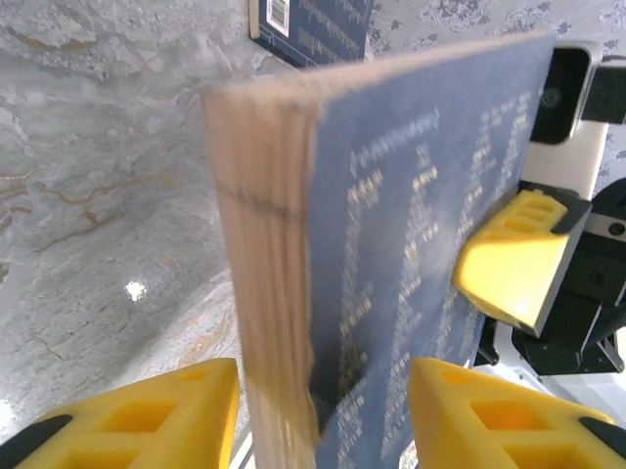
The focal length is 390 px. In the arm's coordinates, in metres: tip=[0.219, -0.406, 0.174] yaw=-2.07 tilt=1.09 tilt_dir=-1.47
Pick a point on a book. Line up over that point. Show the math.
Book: at (357, 171)
Spot straight below the gripper: (39, 324)
Gap right in the image ≈ -0.025 m (measured parallel to the ground, though from here the point appears right of the landing spot)
Gap up in the image ≈ 0.043 m
Image right, in the arm's axes = (cos(yaw), sin(yaw)) = (cos(-2.07), sin(-2.07)) = (-0.479, -0.878)
Image up, in the arm's axes = (-sin(yaw), cos(yaw)) = (0.878, -0.479)
Move = gap right × image right + gap up × image up = -0.025 × (-0.479, -0.878) + 0.043 × (0.878, -0.479) = (0.050, 0.001) m
Target = tip + move = (0.219, -0.406) + (0.050, 0.001) = (0.269, -0.405) m
Length of the move = √(0.050² + 0.001²) = 0.050 m
Lined up before moving (within 0.02 m)? 0.050 ≥ 0.02, so no
